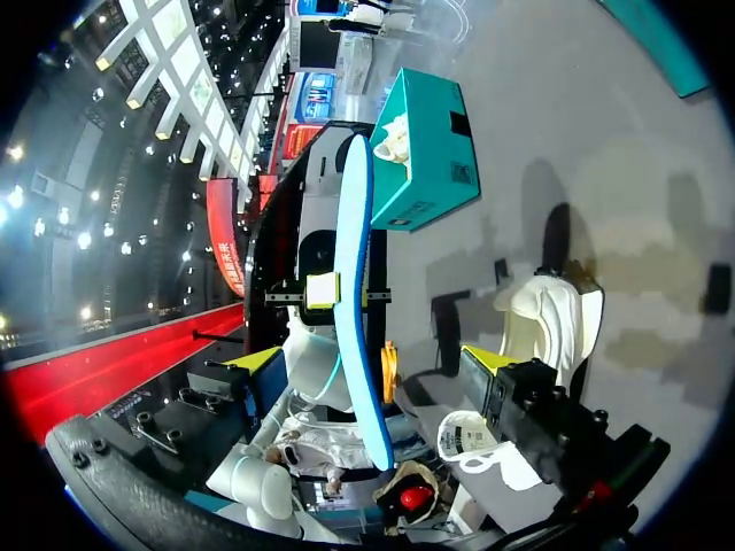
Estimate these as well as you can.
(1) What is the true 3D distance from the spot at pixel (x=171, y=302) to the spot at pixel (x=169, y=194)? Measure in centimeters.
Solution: 263.8
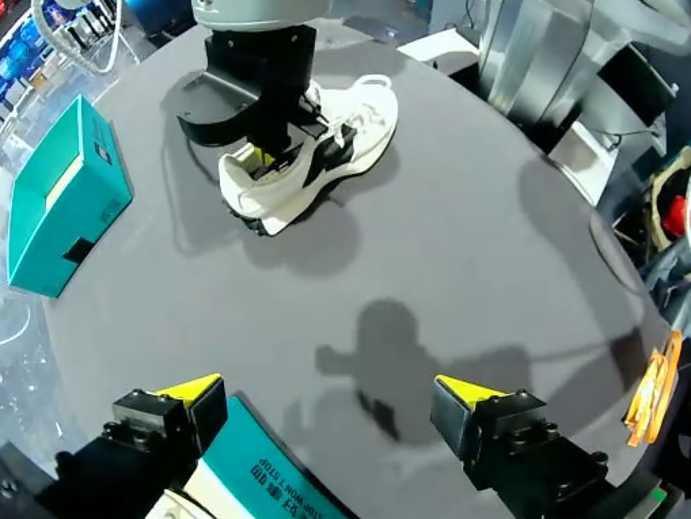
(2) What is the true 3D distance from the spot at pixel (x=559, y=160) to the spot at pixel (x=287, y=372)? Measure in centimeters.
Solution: 88.5
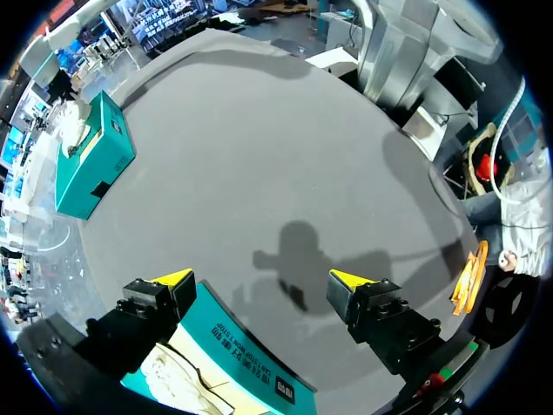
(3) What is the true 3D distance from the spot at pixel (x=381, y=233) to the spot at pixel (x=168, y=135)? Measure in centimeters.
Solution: 57.0
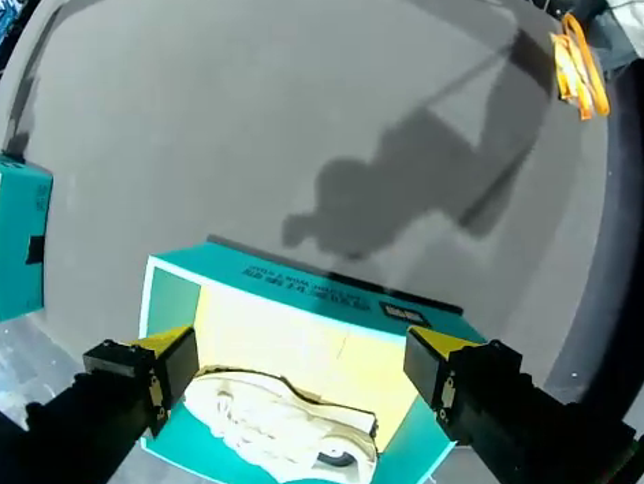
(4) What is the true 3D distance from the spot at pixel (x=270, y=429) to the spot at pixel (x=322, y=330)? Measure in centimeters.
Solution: 15.5
